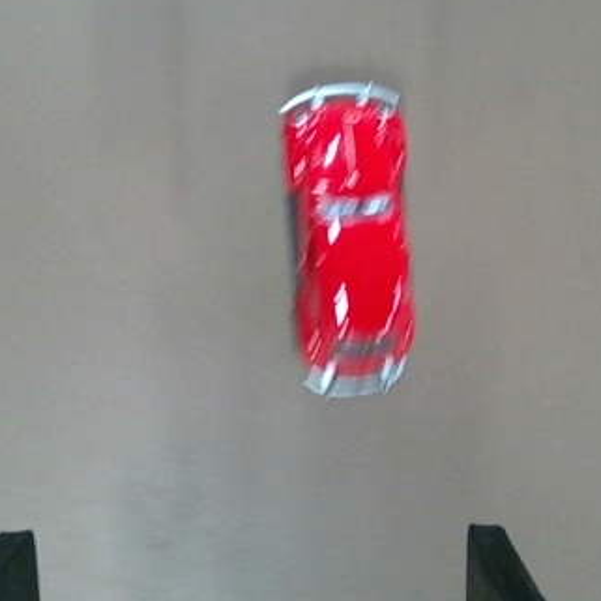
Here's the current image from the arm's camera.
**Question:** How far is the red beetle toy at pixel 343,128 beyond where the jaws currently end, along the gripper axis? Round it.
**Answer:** Approx. 11 centimetres.

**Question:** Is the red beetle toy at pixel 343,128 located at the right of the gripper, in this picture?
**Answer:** Yes.

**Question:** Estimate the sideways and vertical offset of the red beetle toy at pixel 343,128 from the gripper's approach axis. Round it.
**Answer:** Right by 3 centimetres; up by 10 centimetres.

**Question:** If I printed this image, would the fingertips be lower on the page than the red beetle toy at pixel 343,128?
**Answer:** Yes.

